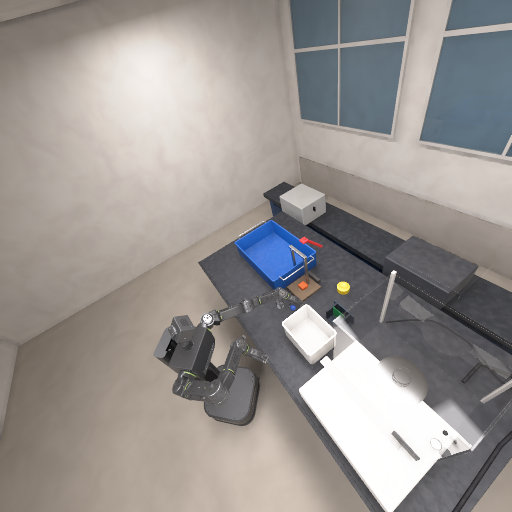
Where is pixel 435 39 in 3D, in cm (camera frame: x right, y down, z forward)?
(151.4, -182.6, 201.9)

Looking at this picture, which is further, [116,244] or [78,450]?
[116,244]

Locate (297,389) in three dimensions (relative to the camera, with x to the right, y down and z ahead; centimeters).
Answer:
(27.4, 88.1, 158.1)

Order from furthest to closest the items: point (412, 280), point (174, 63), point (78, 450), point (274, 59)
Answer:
point (274, 59), point (174, 63), point (78, 450), point (412, 280)

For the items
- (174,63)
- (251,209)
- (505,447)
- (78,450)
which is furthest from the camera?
(251,209)

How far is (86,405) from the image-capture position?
2669mm

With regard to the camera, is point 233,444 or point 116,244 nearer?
point 233,444

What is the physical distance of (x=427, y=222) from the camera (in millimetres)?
2952

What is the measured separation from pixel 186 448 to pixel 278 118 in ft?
14.592

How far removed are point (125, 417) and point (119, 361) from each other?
2.262 feet

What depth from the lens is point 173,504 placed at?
1926 mm

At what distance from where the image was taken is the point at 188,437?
222.2 centimetres

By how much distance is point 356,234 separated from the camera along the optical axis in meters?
2.546

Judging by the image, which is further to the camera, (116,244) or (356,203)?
(356,203)

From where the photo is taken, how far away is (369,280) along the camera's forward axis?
2.014 metres

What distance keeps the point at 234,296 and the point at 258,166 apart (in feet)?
8.957

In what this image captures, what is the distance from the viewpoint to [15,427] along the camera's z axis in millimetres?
2689

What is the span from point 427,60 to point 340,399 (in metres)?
2.877

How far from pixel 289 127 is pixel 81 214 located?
3425 millimetres

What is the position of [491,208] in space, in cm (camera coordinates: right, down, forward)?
(230.0, -46.4, 233.9)

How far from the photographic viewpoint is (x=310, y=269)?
2.237 m

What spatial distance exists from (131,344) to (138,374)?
45.8 cm

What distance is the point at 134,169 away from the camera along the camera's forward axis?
10.392 ft
